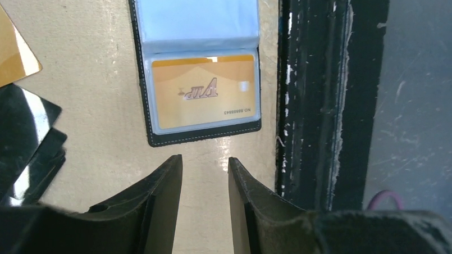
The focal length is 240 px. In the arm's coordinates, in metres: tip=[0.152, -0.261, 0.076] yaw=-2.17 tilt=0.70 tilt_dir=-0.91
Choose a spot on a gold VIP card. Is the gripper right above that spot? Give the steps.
Gold VIP card: at (6, 60)
Spot straight below the gripper: (189, 137)
Offset right in the picture ~ -0.125 m
Offset up in the picture ~ 0.061 m
Picture right, in the arm's axes = (cos(yaw), sin(yaw)) = (cos(-2.17), sin(-2.17)) = (-0.564, -0.826)
Picture up, in the arm's axes = (-sin(yaw), cos(yaw)) = (0.826, -0.564)
Move = offset right * picture right + offset up * picture up = -0.125 * (-0.564, -0.826) + 0.061 * (0.826, -0.564) = (0.121, 0.069) m
Target = tip + move = (0.152, -0.261) + (0.121, 0.069) = (0.273, -0.192) m
Distance to move = sqrt(0.121**2 + 0.069**2) = 0.139 m
Lined up (within 0.02 m)? 0.139 >= 0.02, so no
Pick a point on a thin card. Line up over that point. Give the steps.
Thin card: at (204, 86)
Spot straight below the gripper: (189, 137)
Offset right in the picture ~ 0.013 m
Offset up in the picture ~ 0.044 m
Picture right, in the arm's axes = (cos(yaw), sin(yaw)) = (cos(-2.17), sin(-2.17)) = (-0.564, -0.826)
Picture up, in the arm's axes = (-sin(yaw), cos(yaw)) = (0.826, -0.564)
Move = offset right * picture right + offset up * picture up = 0.013 * (-0.564, -0.826) + 0.044 * (0.826, -0.564) = (0.029, -0.036) m
Target = tip + move = (0.152, -0.261) + (0.029, -0.036) = (0.181, -0.297) m
Distance to move = sqrt(0.029**2 + (-0.036)**2) = 0.046 m
Lined up already (within 0.02 m)? 0.046 >= 0.02, so no
